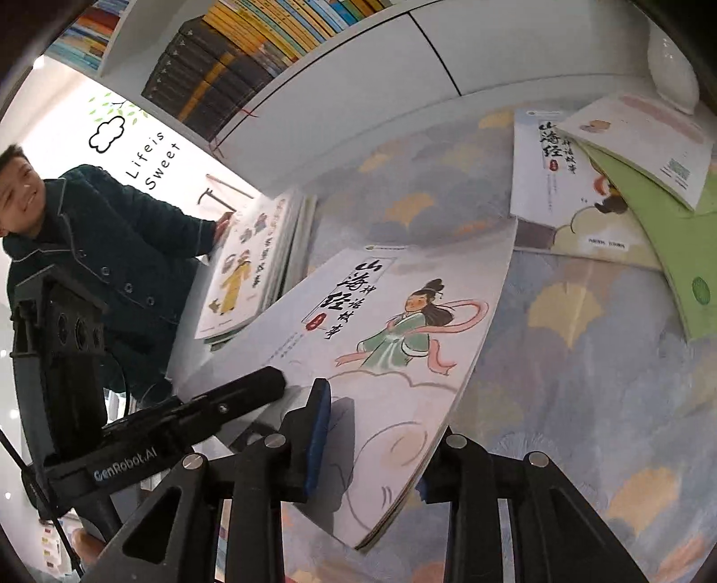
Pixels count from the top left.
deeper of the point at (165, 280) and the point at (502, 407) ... the point at (165, 280)
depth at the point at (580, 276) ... 13.8cm
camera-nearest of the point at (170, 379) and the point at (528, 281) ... the point at (528, 281)
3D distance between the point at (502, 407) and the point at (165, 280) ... 73.3cm
